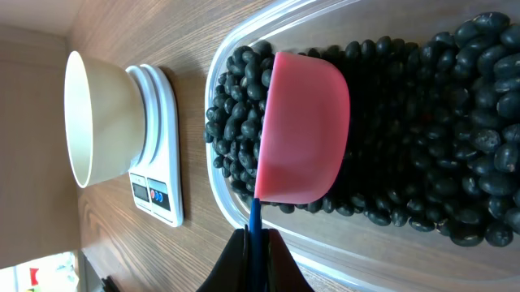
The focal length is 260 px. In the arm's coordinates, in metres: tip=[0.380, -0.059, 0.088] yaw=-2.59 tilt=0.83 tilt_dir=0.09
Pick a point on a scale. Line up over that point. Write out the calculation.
Scale: at (154, 174)
Going straight down, the gripper lands at: (341, 203)
Offset right in the image: about -0.283 m
Offset up in the image: about -0.030 m (measured parallel to the ground, though from here the point appears above the landing spot)
Image right, in the arm's axes = (cos(yaw), sin(yaw)) = (cos(-2.59), sin(-2.59)) = (-0.852, -0.524)
Image up, in the arm's axes = (-sin(yaw), cos(yaw)) = (0.524, -0.852)
Move = offset right * image right + offset up * image up = -0.283 * (-0.852, -0.524) + (-0.030) * (0.524, -0.852) = (0.225, 0.174) m
Target = tip + move = (0.380, -0.059) + (0.225, 0.174) = (0.605, 0.115) m
Distance to move = sqrt(0.225^2 + 0.174^2) = 0.284 m
Lined up to begin with (within 0.02 m)? 0.284 >= 0.02, so no
